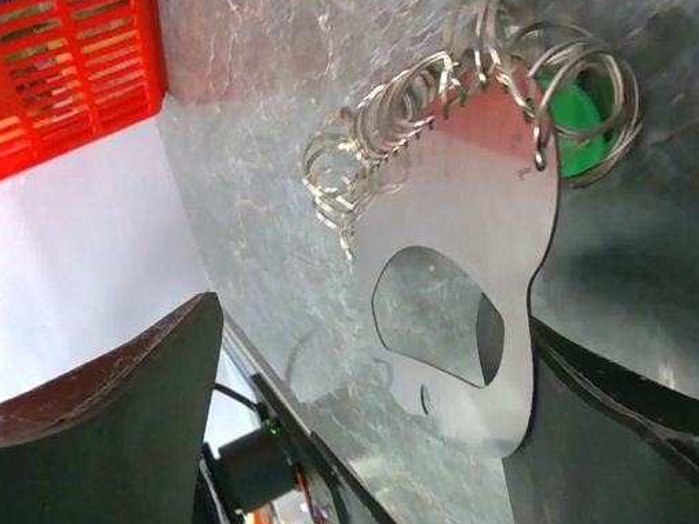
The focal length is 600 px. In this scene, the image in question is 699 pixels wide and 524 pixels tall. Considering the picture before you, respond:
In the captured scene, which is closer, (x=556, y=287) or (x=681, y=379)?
(x=681, y=379)

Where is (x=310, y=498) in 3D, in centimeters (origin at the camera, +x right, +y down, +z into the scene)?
(-3.5, 21.4, 54.8)

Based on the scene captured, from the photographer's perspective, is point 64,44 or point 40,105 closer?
point 64,44

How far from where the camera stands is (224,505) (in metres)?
0.501

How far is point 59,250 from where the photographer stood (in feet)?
2.300

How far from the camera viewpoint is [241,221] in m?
0.432

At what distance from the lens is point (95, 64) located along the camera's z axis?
0.437m

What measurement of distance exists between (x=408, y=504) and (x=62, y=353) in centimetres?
56.4

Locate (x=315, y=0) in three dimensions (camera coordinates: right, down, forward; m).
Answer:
(-0.012, -0.092, 0.204)

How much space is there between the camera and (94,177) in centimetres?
69.7

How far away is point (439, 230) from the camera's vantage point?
14.1 cm

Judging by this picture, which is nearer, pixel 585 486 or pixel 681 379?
pixel 585 486

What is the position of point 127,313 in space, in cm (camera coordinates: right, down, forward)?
(-28.1, 6.5, 75.7)

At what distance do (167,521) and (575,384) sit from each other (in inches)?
2.91

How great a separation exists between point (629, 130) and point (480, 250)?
0.037m

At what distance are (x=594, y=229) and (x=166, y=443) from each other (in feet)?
0.313

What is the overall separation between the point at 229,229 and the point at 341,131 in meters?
0.281

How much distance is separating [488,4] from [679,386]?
0.292 ft

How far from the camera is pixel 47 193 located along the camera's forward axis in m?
0.679

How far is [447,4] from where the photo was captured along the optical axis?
14.2cm

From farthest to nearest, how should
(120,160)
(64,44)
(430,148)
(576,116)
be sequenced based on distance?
(120,160), (64,44), (430,148), (576,116)

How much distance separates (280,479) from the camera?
51.7cm

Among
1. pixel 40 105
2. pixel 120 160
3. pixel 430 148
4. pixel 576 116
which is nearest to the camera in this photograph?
pixel 576 116
